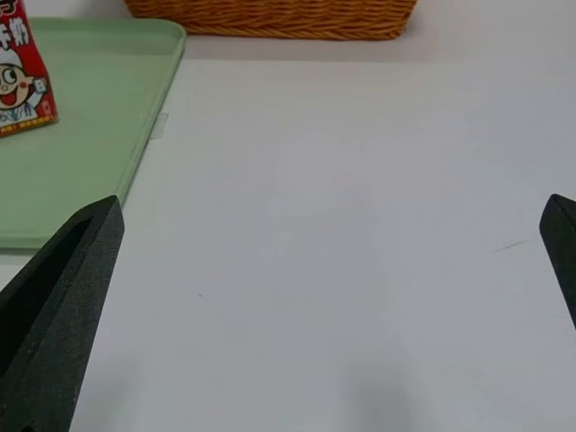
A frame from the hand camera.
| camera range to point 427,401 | 20.4cm |
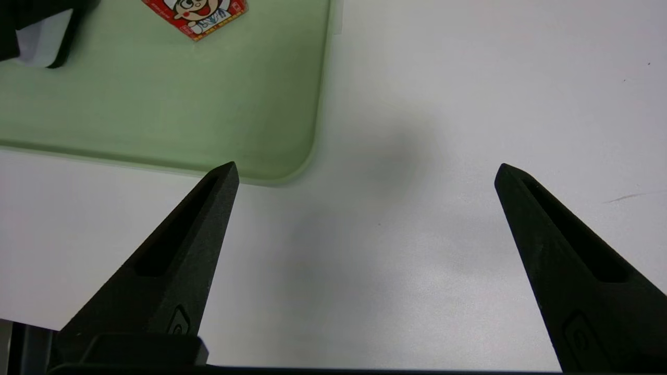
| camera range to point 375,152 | 23.2cm |
